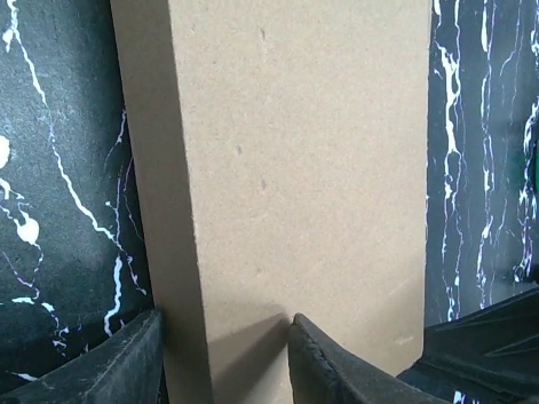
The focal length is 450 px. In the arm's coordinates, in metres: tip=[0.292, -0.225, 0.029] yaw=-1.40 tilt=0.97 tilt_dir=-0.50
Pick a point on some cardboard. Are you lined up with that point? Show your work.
Cardboard: pixel (277, 100)
Going straight down, the gripper lands at: (222, 323)
Error right in the image ≈ 0.007 m
Error up in the image ≈ 0.070 m
Image right, in the arm's axes = (cos(yaw), sin(yaw)) = (cos(-1.40), sin(-1.40)) = (0.170, -0.985)
Image up, in the arm's axes = (-sin(yaw), cos(yaw)) = (0.985, 0.170)
Move = error right × image right + error up × image up = 0.007 × (0.170, -0.985) + 0.070 × (0.985, 0.170) = (0.070, 0.005) m
Target = tip + move = (0.292, -0.225) + (0.070, 0.005) = (0.362, -0.220) m
Distance to move = √(0.070² + 0.005²) = 0.070 m
Lined up (within 0.02 m)? 0.070 ≥ 0.02, so no
